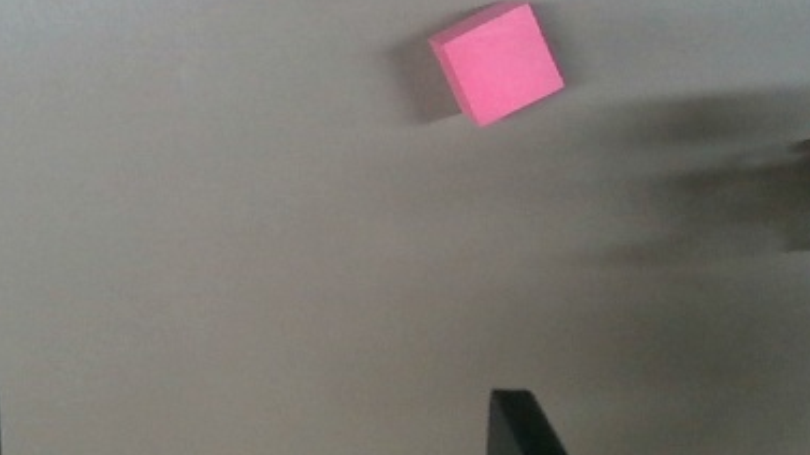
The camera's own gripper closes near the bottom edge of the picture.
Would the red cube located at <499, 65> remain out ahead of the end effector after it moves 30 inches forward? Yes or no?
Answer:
No.
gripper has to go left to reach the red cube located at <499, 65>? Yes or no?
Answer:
No.
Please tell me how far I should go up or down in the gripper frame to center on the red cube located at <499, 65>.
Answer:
Up by 2.6 inches.
